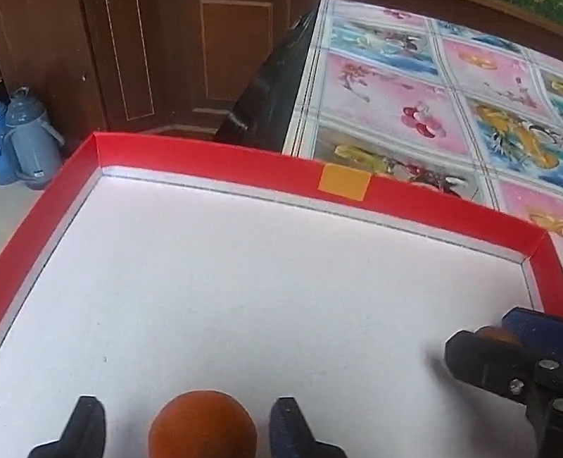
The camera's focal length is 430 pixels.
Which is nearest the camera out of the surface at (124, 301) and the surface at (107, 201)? surface at (124, 301)
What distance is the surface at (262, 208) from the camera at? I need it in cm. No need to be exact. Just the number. 22
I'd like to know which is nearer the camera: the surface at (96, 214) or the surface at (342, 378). surface at (342, 378)
